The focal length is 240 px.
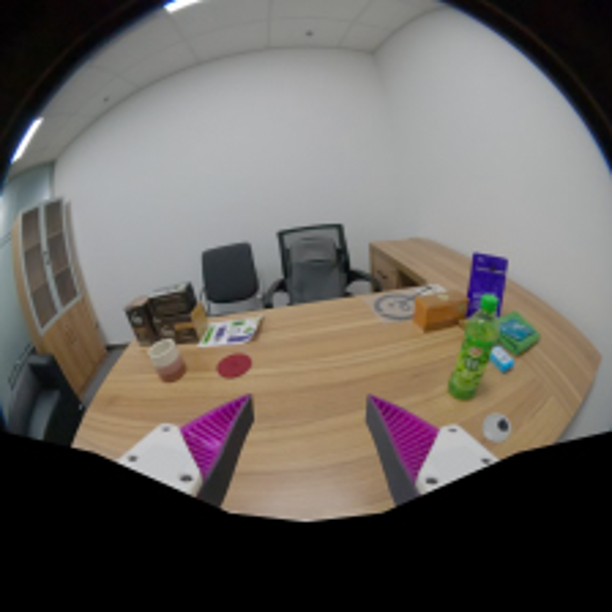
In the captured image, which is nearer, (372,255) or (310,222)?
(372,255)

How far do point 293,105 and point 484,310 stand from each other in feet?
5.815

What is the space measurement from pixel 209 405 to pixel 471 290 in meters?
0.715

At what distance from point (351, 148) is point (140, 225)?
1.733 m

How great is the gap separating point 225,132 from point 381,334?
5.489 feet

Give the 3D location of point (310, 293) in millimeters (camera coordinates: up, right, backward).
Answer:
(60, 14, -1309)

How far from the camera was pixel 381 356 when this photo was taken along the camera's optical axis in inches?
20.11

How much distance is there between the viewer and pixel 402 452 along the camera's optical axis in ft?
0.271

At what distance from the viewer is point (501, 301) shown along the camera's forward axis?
1.662 ft

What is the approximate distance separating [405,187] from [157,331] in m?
1.791

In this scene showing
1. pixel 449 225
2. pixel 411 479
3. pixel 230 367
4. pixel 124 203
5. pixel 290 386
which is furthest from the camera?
pixel 124 203

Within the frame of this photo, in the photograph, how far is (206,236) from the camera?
1.616 m

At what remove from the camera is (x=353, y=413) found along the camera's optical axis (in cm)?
38.2

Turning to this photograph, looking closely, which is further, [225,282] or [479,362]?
[225,282]

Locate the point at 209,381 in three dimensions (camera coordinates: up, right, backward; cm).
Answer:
(-17.5, -22.6, -49.5)

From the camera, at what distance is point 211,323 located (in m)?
0.748

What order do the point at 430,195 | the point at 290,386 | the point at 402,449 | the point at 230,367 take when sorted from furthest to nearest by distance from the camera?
the point at 430,195 > the point at 230,367 > the point at 290,386 > the point at 402,449

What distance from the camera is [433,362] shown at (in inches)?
18.21

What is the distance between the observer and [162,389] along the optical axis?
1.550 feet

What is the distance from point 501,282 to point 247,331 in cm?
74.9

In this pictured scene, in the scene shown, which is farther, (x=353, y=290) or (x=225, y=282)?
(x=353, y=290)

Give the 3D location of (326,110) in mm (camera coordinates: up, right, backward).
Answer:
(1406, 137, -1290)

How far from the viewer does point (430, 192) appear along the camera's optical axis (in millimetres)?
1275
